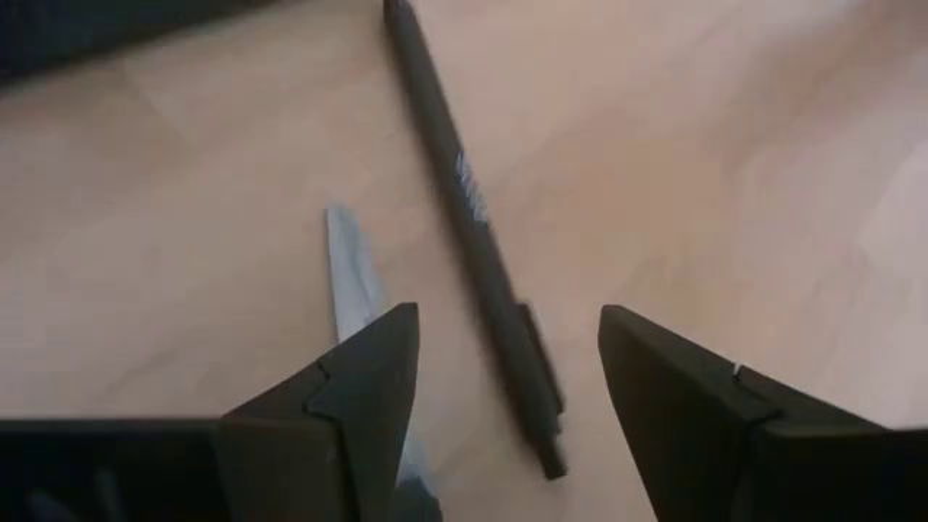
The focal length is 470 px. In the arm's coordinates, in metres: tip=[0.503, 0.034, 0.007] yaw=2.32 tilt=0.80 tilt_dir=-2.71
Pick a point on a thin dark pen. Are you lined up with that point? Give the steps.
Thin dark pen: at (471, 238)
Going straight down, the gripper lands at: (490, 346)
Error right in the picture ≈ -0.006 m
Error up in the picture ≈ 0.027 m
Picture right, in the arm's axes = (cos(yaw), sin(yaw)) = (cos(2.32), sin(2.32)) = (-0.681, 0.732)
Picture up, in the arm's axes = (-sin(yaw), cos(yaw)) = (-0.732, -0.681)
Move = error right × picture right + error up × picture up = -0.006 × (-0.681, 0.732) + 0.027 × (-0.732, -0.681) = (-0.016, -0.023) m
Goal = tip + move = (0.503, 0.034) + (-0.016, -0.023) = (0.487, 0.011) m
Length of the move = √((-0.016)² + (-0.023)²) = 0.028 m
Lined up (within 0.02 m)? 0.028 ≥ 0.02, so no
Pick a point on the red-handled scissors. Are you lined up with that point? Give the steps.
Red-handled scissors: at (348, 276)
Going straight down, the gripper lands at: (490, 346)
Error right in the picture ≈ -0.037 m
Error up in the picture ≈ 0.014 m
Picture right, in the arm's axes = (cos(yaw), sin(yaw)) = (cos(2.32), sin(2.32)) = (-0.681, 0.732)
Picture up, in the arm's axes = (-sin(yaw), cos(yaw)) = (-0.732, -0.681)
Move = error right × picture right + error up × picture up = -0.037 × (-0.681, 0.732) + 0.014 × (-0.732, -0.681) = (0.015, -0.037) m
Goal = tip + move = (0.503, 0.034) + (0.015, -0.037) = (0.518, -0.003) m
Length of the move = √(0.015² + (-0.037)²) = 0.040 m
Lined up (within 0.02 m)? 0.040 ≥ 0.02, so no
